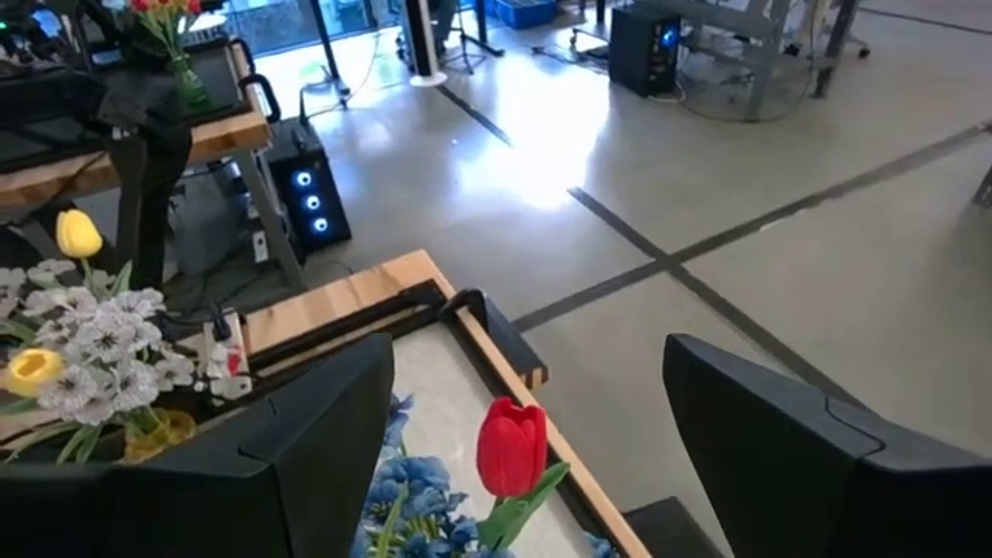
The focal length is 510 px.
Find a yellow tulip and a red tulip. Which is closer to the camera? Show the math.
Yellow tulip: pixel (78, 234), depth ~ 47.4 cm
Red tulip: pixel (512, 456), depth ~ 21.3 cm
Compare the depths: 21.3 < 47.4
Closer to the camera: red tulip
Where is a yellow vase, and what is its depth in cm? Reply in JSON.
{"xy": [135, 442], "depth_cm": 55.1}
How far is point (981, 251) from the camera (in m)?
1.897
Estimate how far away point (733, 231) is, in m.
2.134
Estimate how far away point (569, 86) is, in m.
3.478
